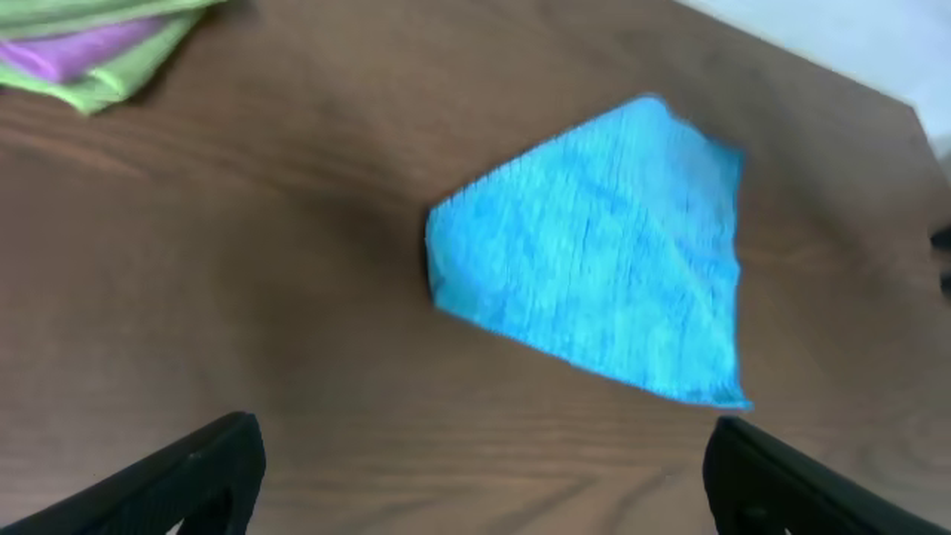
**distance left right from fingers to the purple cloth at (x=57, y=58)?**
202mm to the left

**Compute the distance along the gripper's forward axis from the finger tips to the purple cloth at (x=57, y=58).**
~178mm

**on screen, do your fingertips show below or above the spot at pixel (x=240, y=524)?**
above

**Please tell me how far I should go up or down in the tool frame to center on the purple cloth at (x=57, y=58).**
62mm up

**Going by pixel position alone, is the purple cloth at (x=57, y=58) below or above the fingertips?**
above

